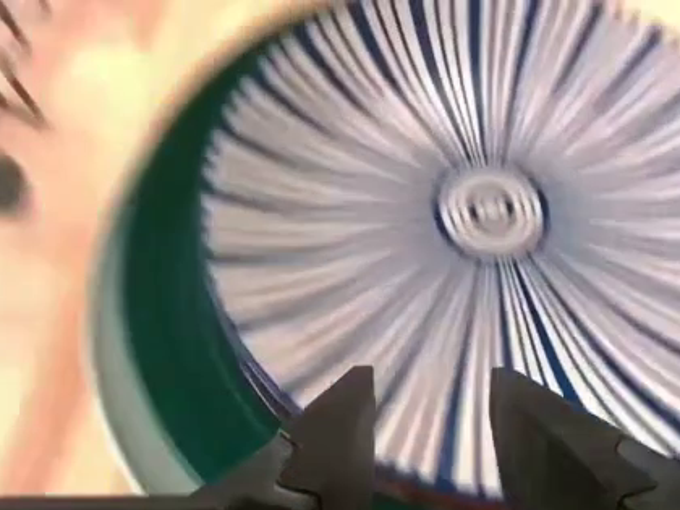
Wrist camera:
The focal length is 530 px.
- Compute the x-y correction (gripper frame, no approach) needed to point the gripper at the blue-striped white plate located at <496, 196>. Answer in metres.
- Right: 0.030 m / up: 0.024 m.
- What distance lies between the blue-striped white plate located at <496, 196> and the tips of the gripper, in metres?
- Roughly 0.107 m.
